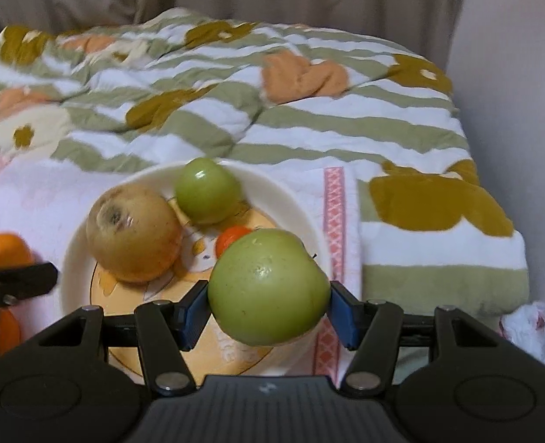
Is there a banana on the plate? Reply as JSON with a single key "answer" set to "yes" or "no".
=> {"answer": "no"}
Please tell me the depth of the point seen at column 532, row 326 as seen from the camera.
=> Somewhere near 449 mm.
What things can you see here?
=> A black gripper, several round fruits, a plate and a patterned cloth.
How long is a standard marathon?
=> About 42.2 kilometres
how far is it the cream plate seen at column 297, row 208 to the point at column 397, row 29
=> Looks like 1233 mm.
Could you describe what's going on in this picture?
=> A black gripper is holding a round green fruit over a plate with other fruit on it, on a table covered with a patterned cloth.
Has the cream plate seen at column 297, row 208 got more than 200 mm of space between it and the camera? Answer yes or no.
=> yes
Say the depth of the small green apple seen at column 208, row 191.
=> Estimated at 236 mm.
